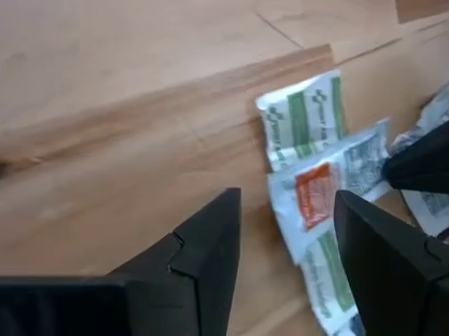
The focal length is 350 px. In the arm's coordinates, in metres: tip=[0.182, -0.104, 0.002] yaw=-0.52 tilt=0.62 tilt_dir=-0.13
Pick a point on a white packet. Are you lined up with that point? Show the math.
White packet: at (300, 109)
Spot straight below the gripper: (279, 202)
Error right in the picture ≈ 0.010 m
Error up in the picture ≈ 0.030 m
Picture right, in the arm's axes = (cos(yaw), sin(yaw)) = (cos(-0.52), sin(-0.52)) = (0.868, -0.497)
Picture up, in the arm's axes = (-sin(yaw), cos(yaw)) = (0.497, 0.868)
Move = error right × picture right + error up × picture up = 0.010 × (0.868, -0.497) + 0.030 × (0.497, 0.868) = (0.024, 0.021) m
Target = tip + move = (0.182, -0.104) + (0.024, 0.021) = (0.206, -0.083) m
Distance to move = √(0.024² + 0.021²) = 0.032 m
Lined up (within 0.02 m)? 0.032 ≥ 0.02, so no
